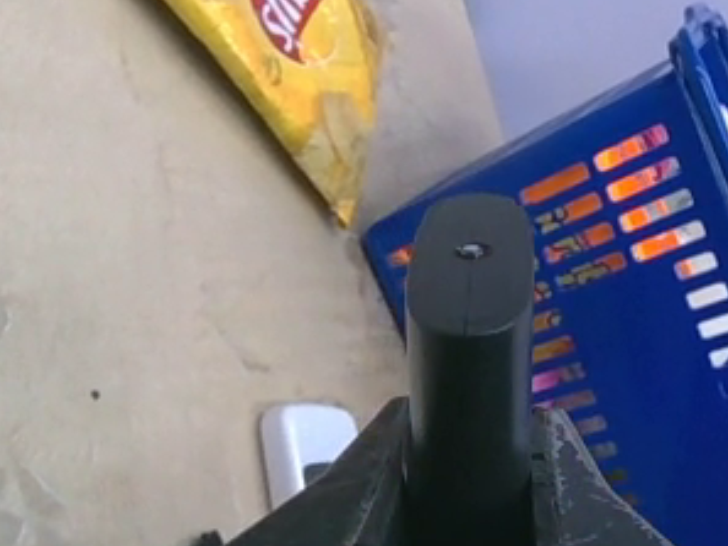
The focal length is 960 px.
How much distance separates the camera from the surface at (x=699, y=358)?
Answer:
45.6 centimetres
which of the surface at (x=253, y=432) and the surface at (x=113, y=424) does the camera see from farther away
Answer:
The surface at (x=253, y=432)
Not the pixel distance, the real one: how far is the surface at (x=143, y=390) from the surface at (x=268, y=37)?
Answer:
19.8 centimetres
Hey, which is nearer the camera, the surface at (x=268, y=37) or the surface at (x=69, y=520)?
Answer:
The surface at (x=69, y=520)
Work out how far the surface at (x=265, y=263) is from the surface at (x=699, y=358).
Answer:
21.5 centimetres
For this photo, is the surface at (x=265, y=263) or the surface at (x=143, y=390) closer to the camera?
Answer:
The surface at (x=143, y=390)
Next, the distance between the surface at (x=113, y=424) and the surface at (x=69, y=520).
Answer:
3.9 centimetres
